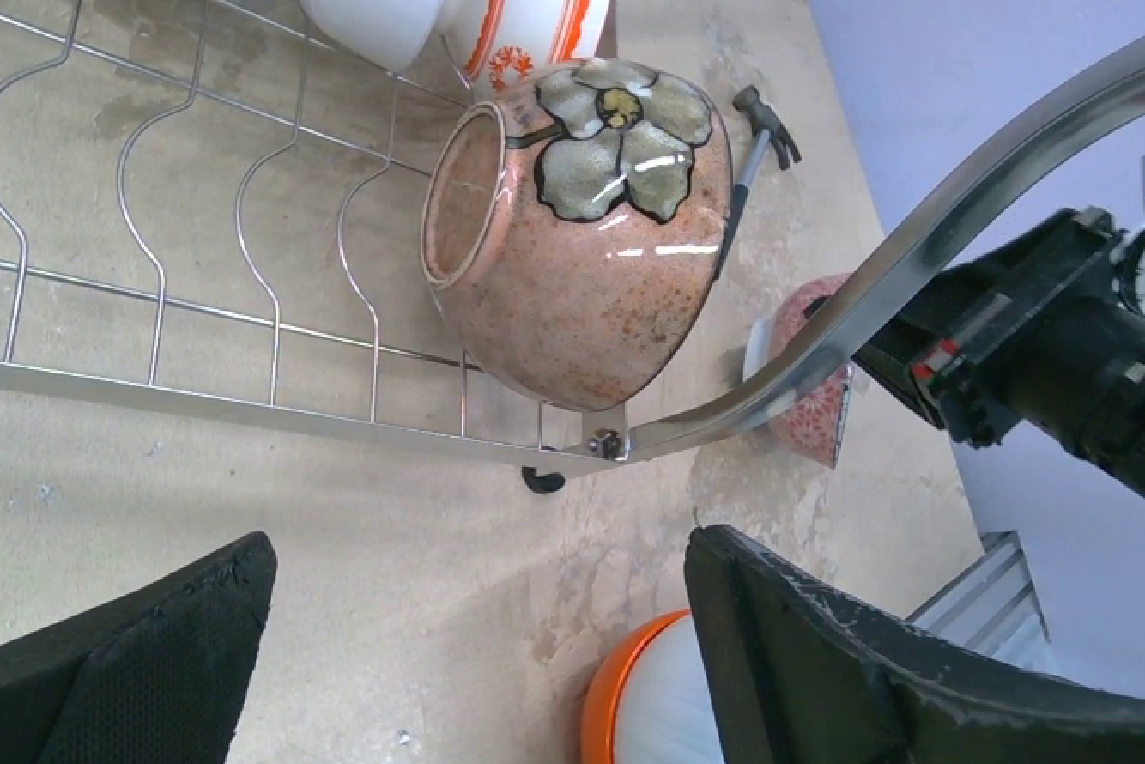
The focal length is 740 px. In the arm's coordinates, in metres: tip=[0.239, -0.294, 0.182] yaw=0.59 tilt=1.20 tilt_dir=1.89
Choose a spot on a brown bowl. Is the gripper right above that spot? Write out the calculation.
Brown bowl: pixel (582, 175)
Where the gripper would land: (259, 585)
Offset right in the picture ≈ 0.042 m
Offset up in the picture ≈ 0.114 m
Picture right, in the arm's axes = (cos(yaw), sin(yaw)) = (cos(0.59), sin(0.59)) = (0.831, 0.556)
Picture up, in the arm's axes = (-sin(yaw), cos(yaw)) = (-0.556, 0.831)
Move = offset right · picture right + offset up · picture up = 0.042 · (0.831, 0.556) + 0.114 · (-0.556, 0.831) = (-0.028, 0.118) m
New position = tip + move = (0.239, -0.294) + (-0.028, 0.118) = (0.211, -0.176) m
Length of the move = √((-0.028)² + 0.118²) = 0.121 m
Lined up (within 0.02 m)? 0.121 ≥ 0.02, so no
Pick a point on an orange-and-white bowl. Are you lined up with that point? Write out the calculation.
Orange-and-white bowl: pixel (507, 35)
Where the gripper would land: (259, 585)
Offset right in the picture ≈ 0.046 m
Offset up in the picture ≈ 0.207 m
Picture right, in the arm's axes = (cos(yaw), sin(yaw)) = (cos(0.59), sin(0.59)) = (0.831, 0.556)
Picture up, in the arm's axes = (-sin(yaw), cos(yaw)) = (-0.556, 0.831)
Move = offset right · picture right + offset up · picture up = 0.046 · (0.831, 0.556) + 0.207 · (-0.556, 0.831) = (-0.077, 0.198) m
New position = tip + move = (0.239, -0.294) + (-0.077, 0.198) = (0.162, -0.096) m
Length of the move = √((-0.077)² + 0.198²) = 0.212 m
Lined up (within 0.02 m)? 0.212 ≥ 0.02, so no
